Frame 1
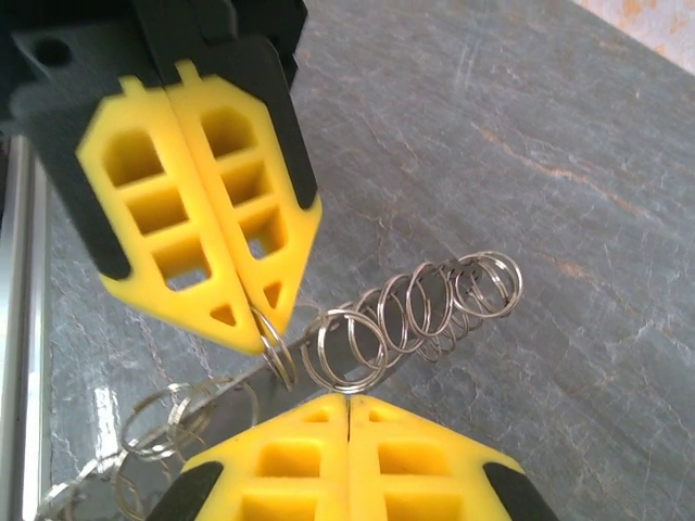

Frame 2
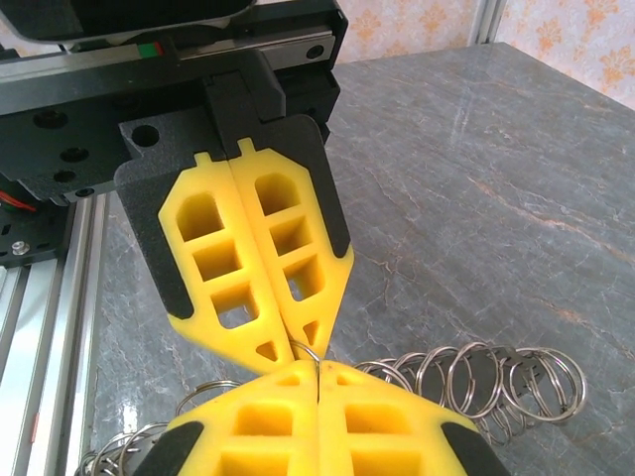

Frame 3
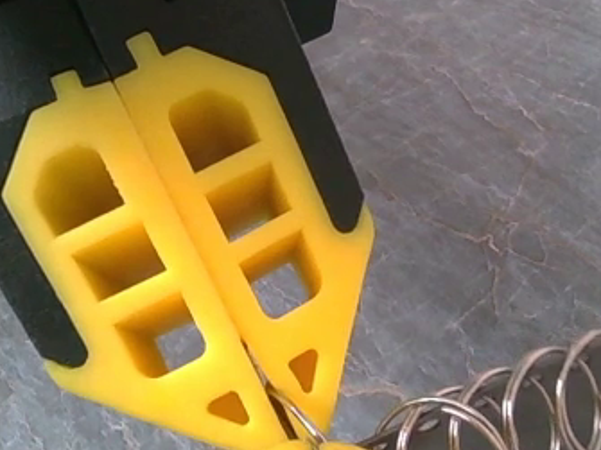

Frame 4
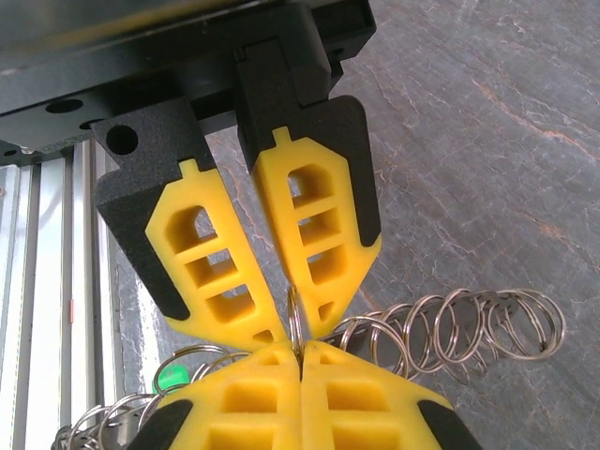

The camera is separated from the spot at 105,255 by 0.304 m.
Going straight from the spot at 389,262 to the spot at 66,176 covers 0.306 m.
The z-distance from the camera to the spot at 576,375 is 0.257 m.
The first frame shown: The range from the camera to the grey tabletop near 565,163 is 0.398 m.
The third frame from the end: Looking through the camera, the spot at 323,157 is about 0.109 m away.
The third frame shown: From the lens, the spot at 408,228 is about 0.353 m away.
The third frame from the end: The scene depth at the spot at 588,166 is 0.453 m.
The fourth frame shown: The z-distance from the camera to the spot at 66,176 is 0.342 m.
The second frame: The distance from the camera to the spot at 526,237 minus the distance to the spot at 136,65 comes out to 0.278 m.
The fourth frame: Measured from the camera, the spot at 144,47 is 0.072 m away.
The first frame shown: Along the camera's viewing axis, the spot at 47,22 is 0.083 m out.
